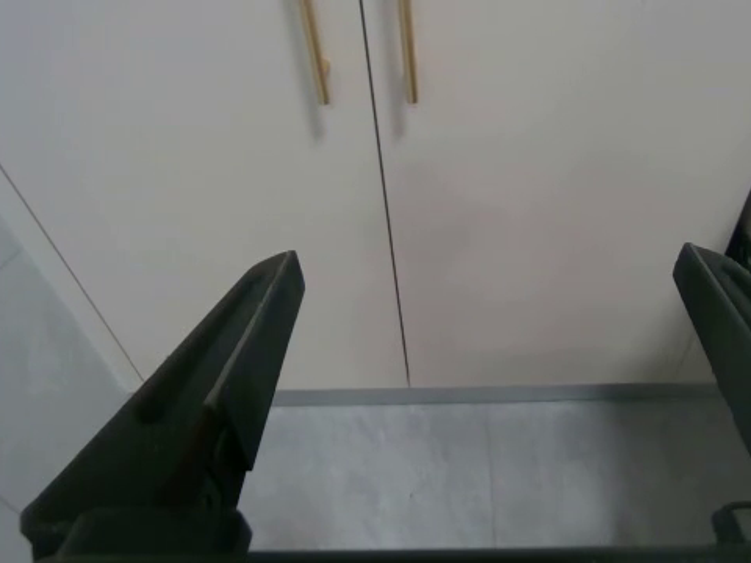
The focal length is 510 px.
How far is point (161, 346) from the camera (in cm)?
68.6
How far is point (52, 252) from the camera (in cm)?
58.6
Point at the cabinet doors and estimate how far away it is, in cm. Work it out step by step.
Location: (377, 188)
Edges: (21, 194), (382, 194)
Size in the image = 382 - 21 = 361 px
Real size ~ 38.5 cm
Distance from the camera = focal length * real size / size in the image = 510 * 38.5 / 361 = 54.4 cm
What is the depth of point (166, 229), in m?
0.568
